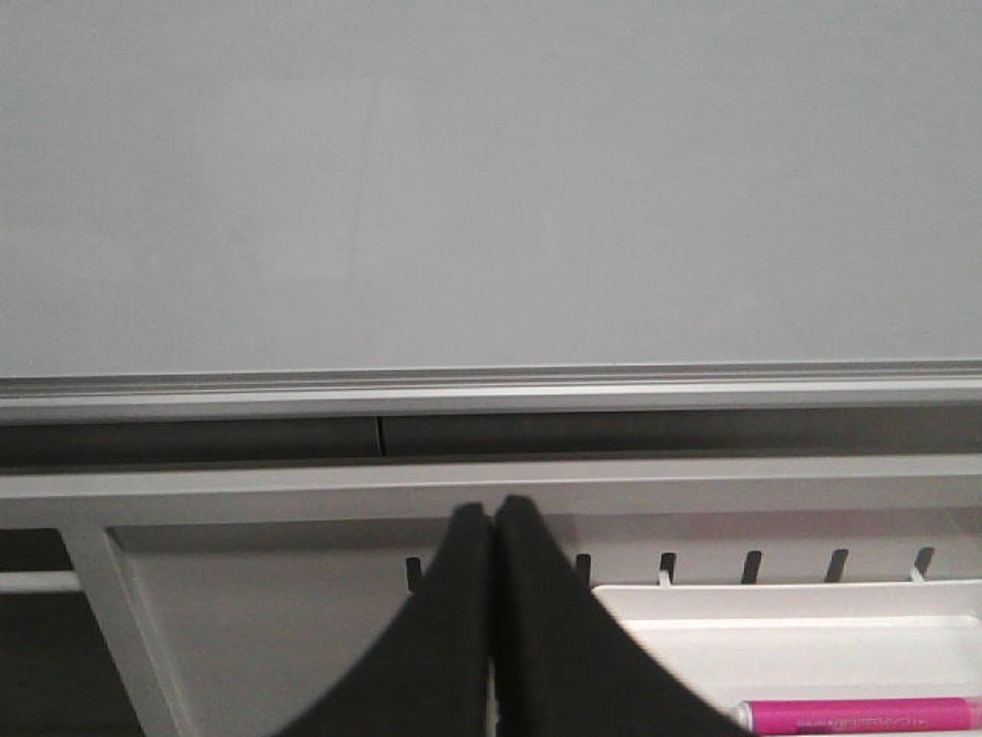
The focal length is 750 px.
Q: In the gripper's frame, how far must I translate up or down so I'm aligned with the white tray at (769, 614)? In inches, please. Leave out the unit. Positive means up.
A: -7.1
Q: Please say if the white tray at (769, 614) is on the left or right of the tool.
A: right
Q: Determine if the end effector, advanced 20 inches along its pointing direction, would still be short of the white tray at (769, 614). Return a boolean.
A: false
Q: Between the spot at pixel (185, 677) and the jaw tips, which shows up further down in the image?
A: the spot at pixel (185, 677)
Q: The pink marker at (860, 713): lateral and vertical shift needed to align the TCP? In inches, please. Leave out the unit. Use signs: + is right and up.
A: 6.2, -7.5
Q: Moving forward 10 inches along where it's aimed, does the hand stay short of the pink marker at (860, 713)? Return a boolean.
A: false
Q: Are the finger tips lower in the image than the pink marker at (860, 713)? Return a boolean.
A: false
